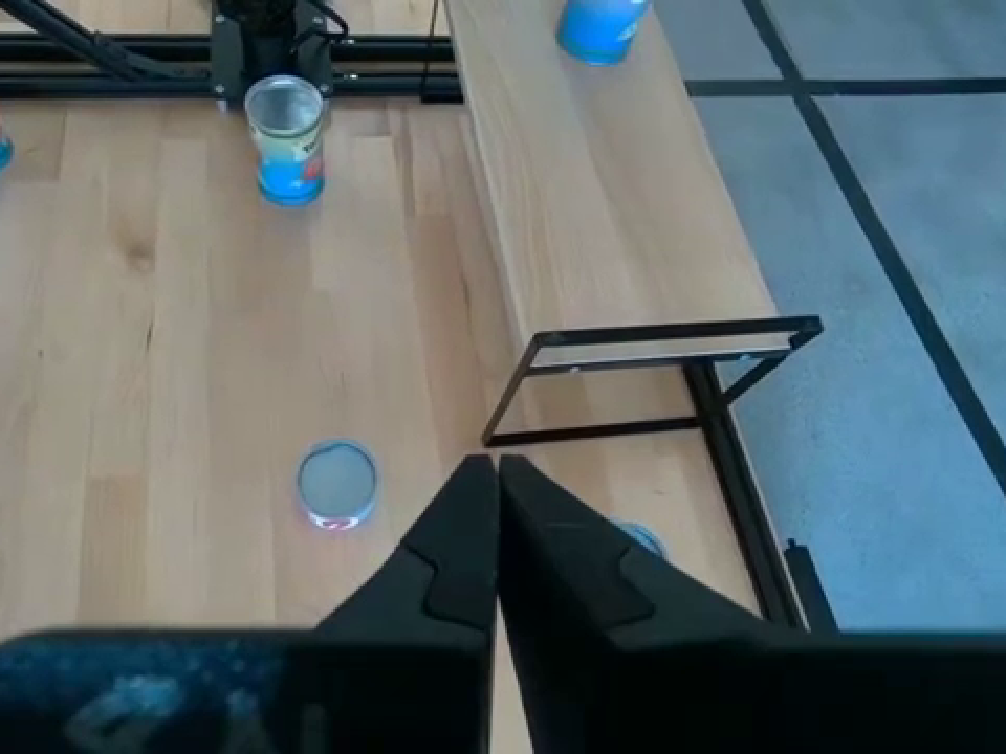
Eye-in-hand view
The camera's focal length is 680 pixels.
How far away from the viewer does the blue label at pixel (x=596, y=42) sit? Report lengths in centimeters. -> Roughly 58.0 centimeters from the viewpoint.
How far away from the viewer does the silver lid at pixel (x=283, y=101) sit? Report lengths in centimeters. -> Roughly 60.1 centimeters from the viewpoint.
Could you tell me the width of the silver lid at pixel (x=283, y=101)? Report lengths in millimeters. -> Close to 69 millimeters.
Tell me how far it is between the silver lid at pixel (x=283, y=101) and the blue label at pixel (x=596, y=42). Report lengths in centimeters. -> Estimated: 27.7 centimeters.
